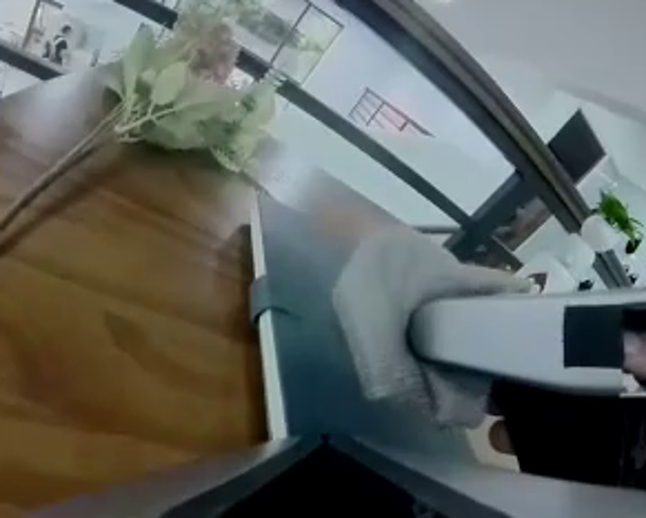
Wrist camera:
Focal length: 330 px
Operator: How far away does pixel 103,178 sit from the point where this was shot in centimeters? Leave out the unit.
Robot: 17.7
Operator: How far away does pixel 107,390 sit from the point where this was shot in centimeters? Leave out the unit.
Robot: 10.2
Operator: How far away does pixel 9,285 sit from the point where this was shot in centimeters? Leave out the unit.
Robot: 10.1
Operator: How far away does pixel 620,207 sit from the point where this was shot in centimeters? Leave out the unit.
Robot: 41.6
Operator: How far away does pixel 522,147 sit from the point where this was shot in centimeters? Leave out the unit.
Robot: 60.1
Operator: How far away does pixel 340,185 sit from the point where this was shot in centimeters? Leave out the unit.
Robot: 45.9
Operator: What's the camera depth reading for pixel 200,259 in centimeters? Leave out the unit.
Robot: 18.4
